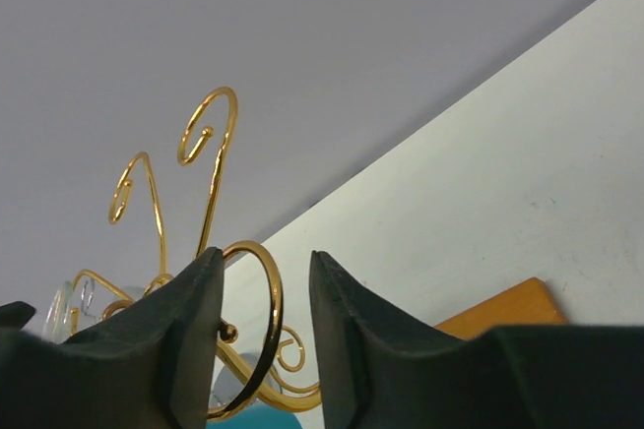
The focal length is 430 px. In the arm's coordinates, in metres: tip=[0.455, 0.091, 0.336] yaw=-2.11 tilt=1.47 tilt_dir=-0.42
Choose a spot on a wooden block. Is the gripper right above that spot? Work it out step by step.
Wooden block: at (522, 304)
Where the gripper would land: (585, 369)
Offset right in the picture ≈ -0.026 m
Offset up in the picture ≈ 0.055 m
Picture right, in the arm's axes = (cos(yaw), sin(yaw)) = (cos(-2.11), sin(-2.11)) = (-0.513, -0.858)
Picture up, in the arm's axes = (-sin(yaw), cos(yaw)) = (0.858, -0.513)
Move = offset right × picture right + offset up × picture up = -0.026 × (-0.513, -0.858) + 0.055 × (0.858, -0.513) = (0.061, -0.006) m
Goal = tip + move = (0.455, 0.091) + (0.061, -0.006) = (0.516, 0.085) m
Distance to move = √(0.061² + (-0.006)²) = 0.061 m
Lined up (within 0.02 m)? 0.061 ≥ 0.02, so no
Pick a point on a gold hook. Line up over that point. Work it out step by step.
Gold hook: at (224, 91)
Where the gripper would land: (585, 369)
Offset right in the picture ≈ -0.197 m
Offset up in the picture ≈ 0.302 m
Picture right, in the arm's axes = (cos(yaw), sin(yaw)) = (cos(-2.11), sin(-2.11)) = (-0.513, -0.858)
Picture up, in the arm's axes = (-sin(yaw), cos(yaw)) = (0.858, -0.513)
Move = offset right × picture right + offset up × picture up = -0.197 × (-0.513, -0.858) + 0.302 × (0.858, -0.513) = (0.360, 0.014) m
Goal = tip + move = (0.455, 0.091) + (0.360, 0.014) = (0.815, 0.105) m
Distance to move = √(0.360² + 0.014²) = 0.360 m
Lined up already (within 0.02 m)? 0.360 ≥ 0.02, so no
